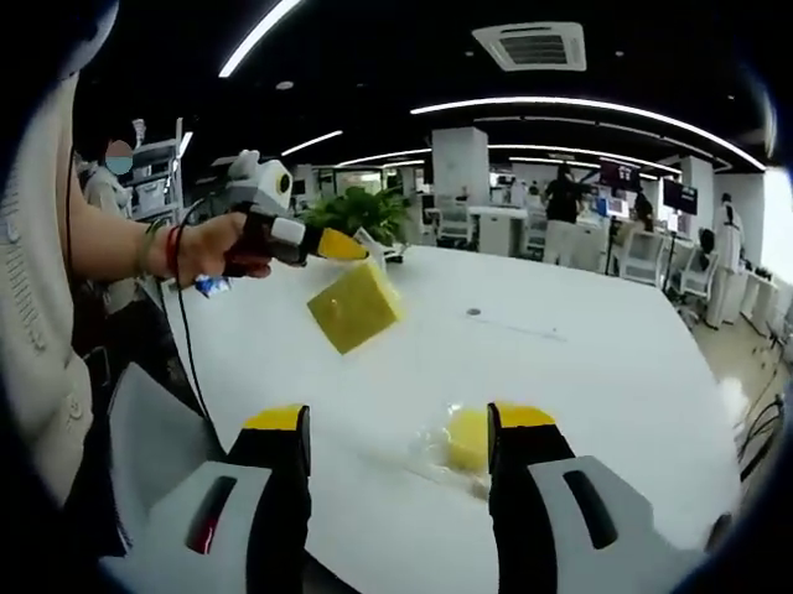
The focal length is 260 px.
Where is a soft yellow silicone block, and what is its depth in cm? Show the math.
Location: (356, 308)
Endpoints: (322, 329), (389, 285)
Apparent span = √((389 − 322)² + (329 − 285)²) = 80 px
Real span ≈ 8.6 cm
Depth = focal length × real span / apparent span = 260 × 8.6 / 80 = 27.9 cm
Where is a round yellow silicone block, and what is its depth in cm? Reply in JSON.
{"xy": [466, 427], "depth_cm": 28.3}
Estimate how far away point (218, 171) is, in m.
4.550
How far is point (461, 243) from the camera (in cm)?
340.0
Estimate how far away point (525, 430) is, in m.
0.076
